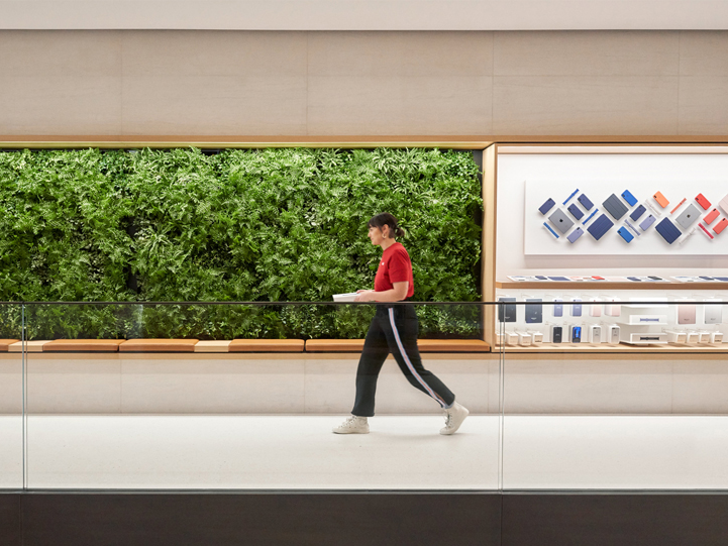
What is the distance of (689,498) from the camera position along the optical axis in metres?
3.09

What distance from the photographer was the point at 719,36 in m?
5.35

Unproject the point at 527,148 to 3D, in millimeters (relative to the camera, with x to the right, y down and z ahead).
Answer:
(1627, -1238, 5591)

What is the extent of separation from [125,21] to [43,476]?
3990mm

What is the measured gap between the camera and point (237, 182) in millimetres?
5435

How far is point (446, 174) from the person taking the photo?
563 centimetres

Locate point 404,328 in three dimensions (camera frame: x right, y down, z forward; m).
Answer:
(0.22, 0.31, 3.10)

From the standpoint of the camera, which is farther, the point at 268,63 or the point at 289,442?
the point at 268,63

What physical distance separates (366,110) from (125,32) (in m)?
2.38

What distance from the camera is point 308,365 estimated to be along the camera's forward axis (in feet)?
10.1

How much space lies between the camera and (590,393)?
3136 mm

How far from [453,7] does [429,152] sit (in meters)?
1.35

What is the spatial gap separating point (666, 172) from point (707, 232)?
2.38 ft

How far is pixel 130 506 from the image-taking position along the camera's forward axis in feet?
9.81

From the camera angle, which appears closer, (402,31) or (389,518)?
(389,518)

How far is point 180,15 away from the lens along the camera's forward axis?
194 inches

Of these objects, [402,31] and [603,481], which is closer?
[603,481]

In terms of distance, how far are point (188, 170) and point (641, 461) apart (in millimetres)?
4545

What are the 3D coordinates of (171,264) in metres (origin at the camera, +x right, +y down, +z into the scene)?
(-1.92, -0.08, 5.47)

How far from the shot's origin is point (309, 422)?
10.1 ft

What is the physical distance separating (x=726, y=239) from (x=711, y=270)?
1.11 ft
